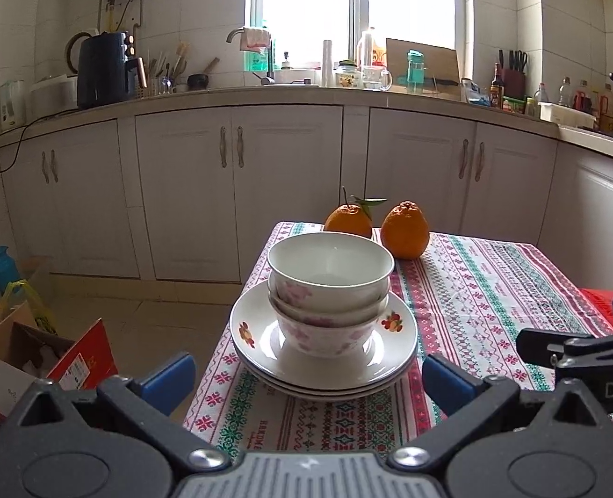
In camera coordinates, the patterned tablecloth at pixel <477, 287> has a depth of 48.1 cm.
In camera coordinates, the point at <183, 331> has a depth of 124.3 cm.
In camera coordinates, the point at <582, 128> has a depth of 97.7 cm.
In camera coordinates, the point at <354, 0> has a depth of 138.4 cm.
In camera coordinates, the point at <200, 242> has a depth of 129.5 cm.
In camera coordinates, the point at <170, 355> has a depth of 112.5 cm.
